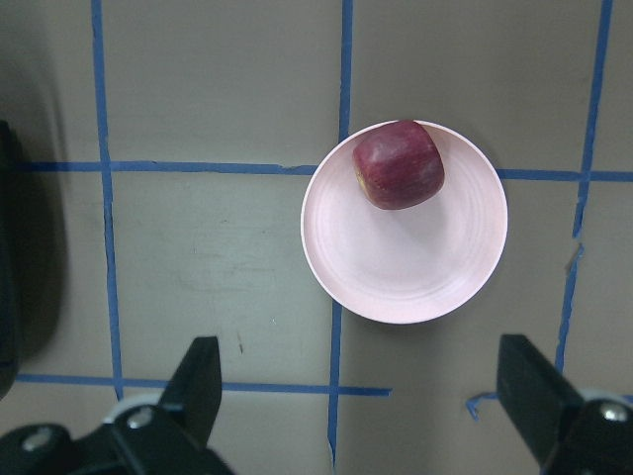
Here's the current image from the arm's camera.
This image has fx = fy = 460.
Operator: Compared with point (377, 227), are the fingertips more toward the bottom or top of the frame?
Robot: bottom
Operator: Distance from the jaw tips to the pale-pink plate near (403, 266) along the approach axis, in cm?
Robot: 31.0 centimetres
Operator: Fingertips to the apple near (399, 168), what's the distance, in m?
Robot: 0.248 metres
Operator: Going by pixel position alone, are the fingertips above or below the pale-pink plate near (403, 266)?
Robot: below
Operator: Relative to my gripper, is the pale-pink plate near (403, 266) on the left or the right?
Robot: right
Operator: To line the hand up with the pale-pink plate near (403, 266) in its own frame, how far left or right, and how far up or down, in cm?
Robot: right 6.2 centimetres; down 5.7 centimetres
